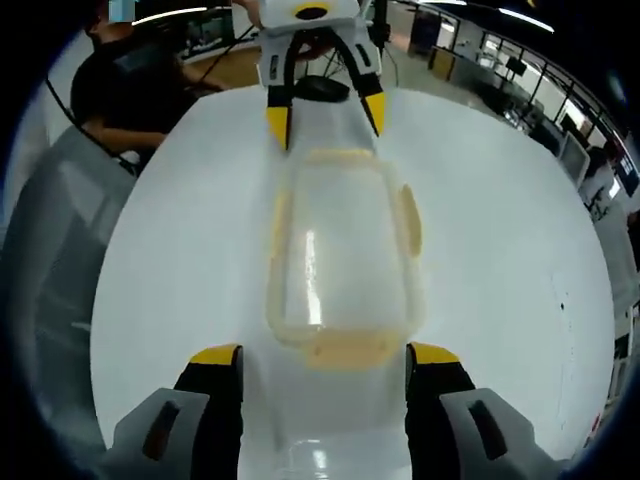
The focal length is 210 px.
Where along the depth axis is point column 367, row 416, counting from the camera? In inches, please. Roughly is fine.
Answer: About 4 in.
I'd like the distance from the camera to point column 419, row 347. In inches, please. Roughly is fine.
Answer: About 4 in.
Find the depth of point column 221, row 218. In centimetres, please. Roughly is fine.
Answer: About 18 cm.
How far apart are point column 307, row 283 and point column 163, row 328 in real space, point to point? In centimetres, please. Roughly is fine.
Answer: About 13 cm.
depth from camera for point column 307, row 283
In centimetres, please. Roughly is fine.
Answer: About 15 cm.
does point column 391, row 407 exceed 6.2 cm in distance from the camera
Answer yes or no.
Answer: Yes.
